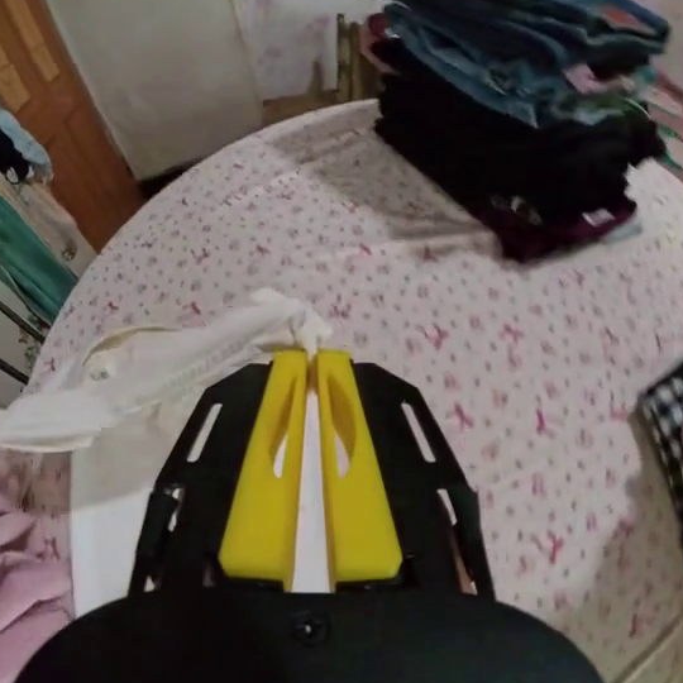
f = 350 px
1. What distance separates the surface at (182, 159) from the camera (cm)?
Estimated at 191 centimetres.
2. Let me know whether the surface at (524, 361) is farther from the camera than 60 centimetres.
No
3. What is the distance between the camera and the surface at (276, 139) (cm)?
I'd estimate 65 centimetres.
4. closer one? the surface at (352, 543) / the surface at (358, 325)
The surface at (352, 543) is closer to the camera.
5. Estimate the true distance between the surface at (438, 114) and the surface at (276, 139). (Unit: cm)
About 34 centimetres, straight-line.
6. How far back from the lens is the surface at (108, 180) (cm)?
Maybe 154 centimetres.
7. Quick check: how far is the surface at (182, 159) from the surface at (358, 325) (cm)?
Just about 211 centimetres.
